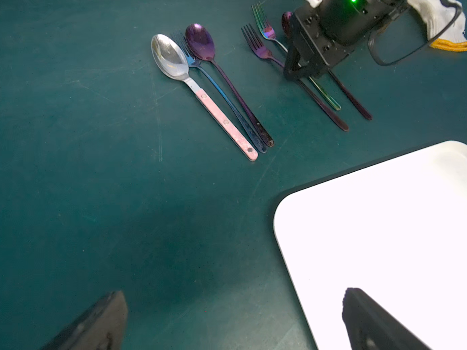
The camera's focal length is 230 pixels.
Input: Give me the in-plane correction for aiming the gripper at the silver spoon seen at [168, 56]. (Unit: millimetres) A rough figure will do.
Output: 90 to the left, then 69 up
Input: How far is the silver spoon seen at [168, 56] beyond where the jaws currently end, along the gripper axis, in millimetres? A rough figure will do. Leave out the unit.
Output: 271
Input: Determine if the end effector, advanced 100 mm along its pointing direction, would still be short of the tray seen at [405, 225]. (Y/N)
Output: Y
Input: Looking down from my wrist, is the tray seen at [405, 225] off to my left? (Y/N)
Output: N
